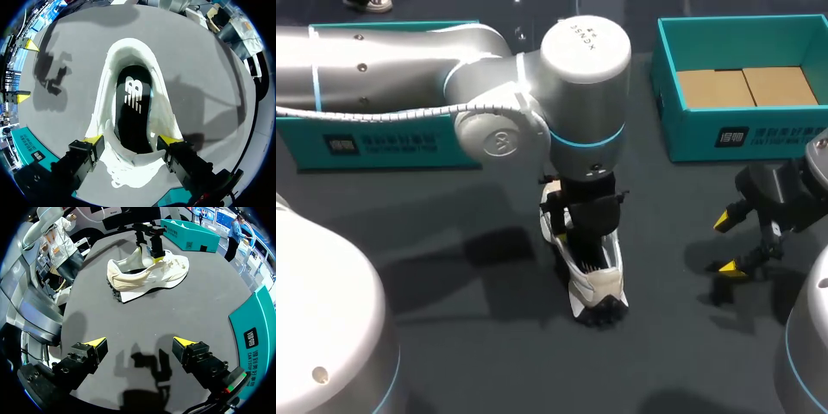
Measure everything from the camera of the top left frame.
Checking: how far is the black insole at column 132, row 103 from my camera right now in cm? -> 15.2cm
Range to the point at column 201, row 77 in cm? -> 18.4cm
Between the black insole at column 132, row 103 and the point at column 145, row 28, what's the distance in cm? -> 20.3cm
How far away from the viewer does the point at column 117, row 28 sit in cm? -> 18.4cm
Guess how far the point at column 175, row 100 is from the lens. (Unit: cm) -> 19.0cm
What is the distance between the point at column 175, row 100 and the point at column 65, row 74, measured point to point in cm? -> 29.8cm
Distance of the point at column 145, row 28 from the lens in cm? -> 18.2cm
